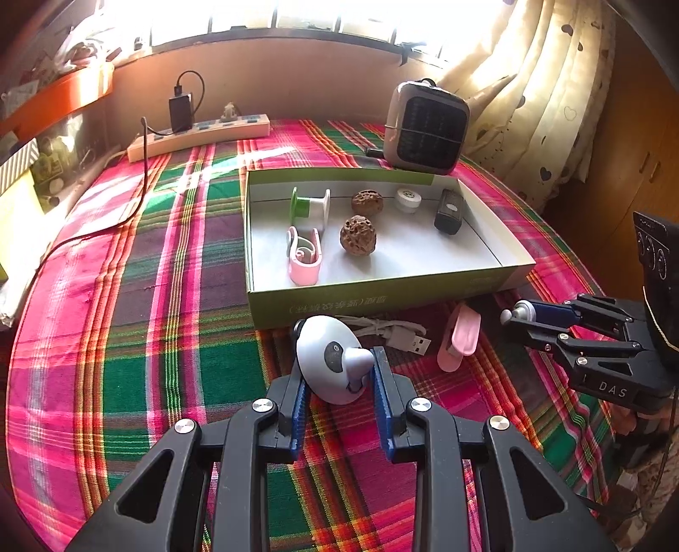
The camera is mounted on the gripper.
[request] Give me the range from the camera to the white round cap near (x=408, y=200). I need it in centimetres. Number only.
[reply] 24.6
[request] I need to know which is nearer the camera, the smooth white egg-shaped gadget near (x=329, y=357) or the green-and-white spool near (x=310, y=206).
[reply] smooth white egg-shaped gadget
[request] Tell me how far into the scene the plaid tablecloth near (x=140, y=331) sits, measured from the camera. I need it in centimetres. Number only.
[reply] 13.6
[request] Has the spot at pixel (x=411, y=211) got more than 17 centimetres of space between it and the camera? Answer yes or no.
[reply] yes
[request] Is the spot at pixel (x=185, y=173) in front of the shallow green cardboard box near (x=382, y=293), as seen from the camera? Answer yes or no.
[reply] no
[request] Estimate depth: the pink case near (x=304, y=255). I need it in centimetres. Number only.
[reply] 17.6
